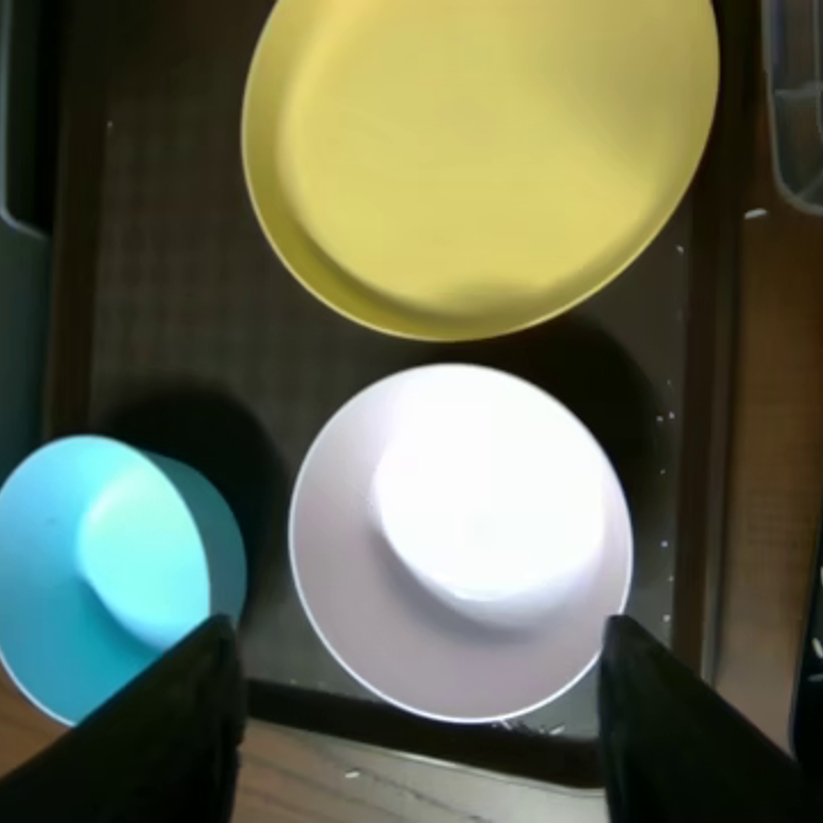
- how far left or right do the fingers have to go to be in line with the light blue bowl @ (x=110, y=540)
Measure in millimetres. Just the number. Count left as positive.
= 144
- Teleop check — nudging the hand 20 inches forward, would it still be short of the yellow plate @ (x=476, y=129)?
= no
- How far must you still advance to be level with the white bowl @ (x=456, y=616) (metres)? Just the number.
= 0.162
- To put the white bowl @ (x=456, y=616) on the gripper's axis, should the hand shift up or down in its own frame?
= down
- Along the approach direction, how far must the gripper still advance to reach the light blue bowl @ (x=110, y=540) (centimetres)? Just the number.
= 22.1
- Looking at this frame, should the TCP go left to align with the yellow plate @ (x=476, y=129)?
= no
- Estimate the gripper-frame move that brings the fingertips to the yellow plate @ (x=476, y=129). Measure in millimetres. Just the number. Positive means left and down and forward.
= (-24, -50, 242)
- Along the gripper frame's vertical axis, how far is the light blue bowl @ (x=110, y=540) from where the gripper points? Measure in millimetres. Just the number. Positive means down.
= 132
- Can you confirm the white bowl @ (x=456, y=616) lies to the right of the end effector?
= yes
